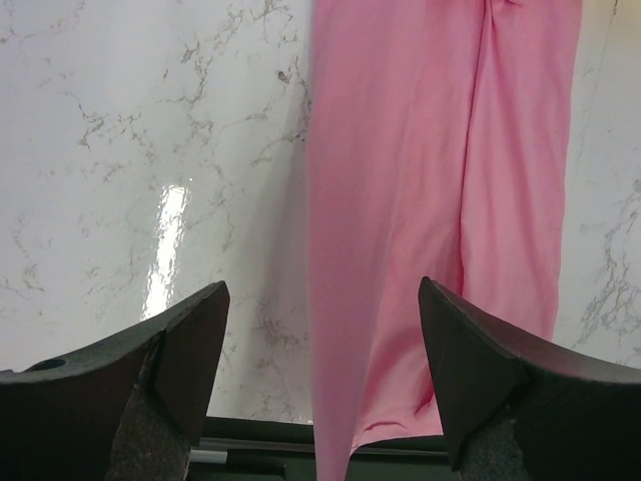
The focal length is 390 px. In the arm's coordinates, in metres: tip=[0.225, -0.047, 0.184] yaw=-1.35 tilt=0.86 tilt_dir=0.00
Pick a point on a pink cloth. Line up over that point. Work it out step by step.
Pink cloth: at (437, 149)
Spot straight below the gripper: (273, 255)
Error right in the image ~ 0.144 m
Error up in the image ~ 0.090 m
Image right, in the arm's axes = (cos(yaw), sin(yaw)) = (cos(-1.35), sin(-1.35)) = (0.219, -0.976)
Image up, in the arm's axes = (-sin(yaw), cos(yaw)) = (0.976, 0.219)
Move = error right * image right + error up * image up = 0.144 * (0.219, -0.976) + 0.090 * (0.976, 0.219) = (0.119, -0.121) m
New position = tip + move = (0.225, -0.047) + (0.119, -0.121) = (0.344, -0.168) m
Length of the move = sqrt(0.119**2 + (-0.121)**2) = 0.170 m
Already lined up (within 0.02 m)? 0.170 >= 0.02, so no
